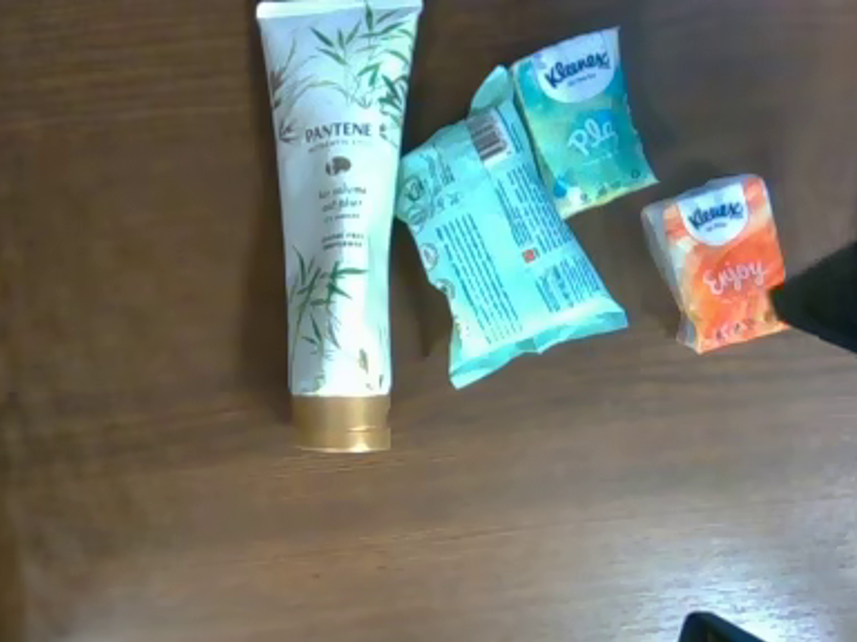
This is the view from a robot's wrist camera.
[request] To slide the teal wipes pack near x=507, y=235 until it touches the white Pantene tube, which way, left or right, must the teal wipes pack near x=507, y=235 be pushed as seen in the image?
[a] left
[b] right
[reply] a
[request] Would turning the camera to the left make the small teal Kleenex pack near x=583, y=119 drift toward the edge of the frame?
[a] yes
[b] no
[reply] a
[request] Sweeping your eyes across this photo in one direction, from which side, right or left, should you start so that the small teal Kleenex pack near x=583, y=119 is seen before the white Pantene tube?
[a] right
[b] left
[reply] a
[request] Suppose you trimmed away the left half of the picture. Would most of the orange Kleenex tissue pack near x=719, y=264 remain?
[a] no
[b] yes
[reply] b
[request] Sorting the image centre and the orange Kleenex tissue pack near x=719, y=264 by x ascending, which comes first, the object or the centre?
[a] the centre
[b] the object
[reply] a
